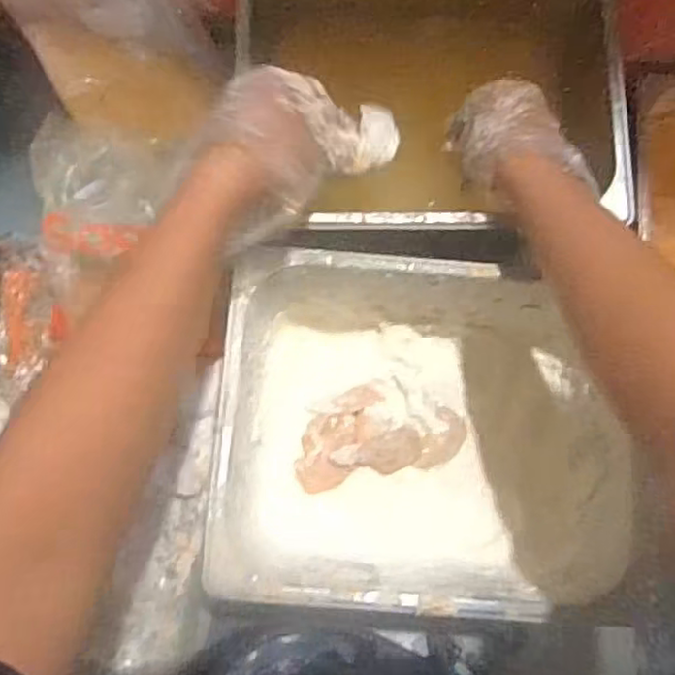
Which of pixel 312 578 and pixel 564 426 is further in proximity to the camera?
pixel 564 426

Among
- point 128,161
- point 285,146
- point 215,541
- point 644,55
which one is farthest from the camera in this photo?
point 644,55

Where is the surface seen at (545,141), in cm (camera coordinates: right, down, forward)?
(15.9, -15.0, 50.8)

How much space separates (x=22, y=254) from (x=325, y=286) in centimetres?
31.9

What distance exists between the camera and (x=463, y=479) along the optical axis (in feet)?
2.047

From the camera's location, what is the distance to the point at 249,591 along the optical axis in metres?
0.485

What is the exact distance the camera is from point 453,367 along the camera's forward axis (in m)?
0.648

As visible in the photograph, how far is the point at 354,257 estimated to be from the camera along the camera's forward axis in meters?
0.530

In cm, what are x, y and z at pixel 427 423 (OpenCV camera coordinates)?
(8.6, 8.2, 63.8)

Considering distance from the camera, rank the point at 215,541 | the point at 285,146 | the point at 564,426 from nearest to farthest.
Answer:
the point at 285,146 → the point at 215,541 → the point at 564,426

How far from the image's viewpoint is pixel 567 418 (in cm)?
64.0

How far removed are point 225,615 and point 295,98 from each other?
0.426 m

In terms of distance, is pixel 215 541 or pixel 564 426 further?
pixel 564 426

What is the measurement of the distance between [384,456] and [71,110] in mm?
465

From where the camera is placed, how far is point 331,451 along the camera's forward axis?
61.8 centimetres

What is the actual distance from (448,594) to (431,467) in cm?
14.9

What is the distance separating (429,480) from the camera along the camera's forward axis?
2.051 feet

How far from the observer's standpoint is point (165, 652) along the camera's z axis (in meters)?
0.607

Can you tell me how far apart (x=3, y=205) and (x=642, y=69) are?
0.735m

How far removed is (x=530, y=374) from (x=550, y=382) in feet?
0.066

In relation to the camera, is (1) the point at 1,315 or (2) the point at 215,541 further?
(1) the point at 1,315

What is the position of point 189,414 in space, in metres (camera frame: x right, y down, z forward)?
(-0.143, 0.075, 0.642)

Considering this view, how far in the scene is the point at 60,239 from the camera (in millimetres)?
570
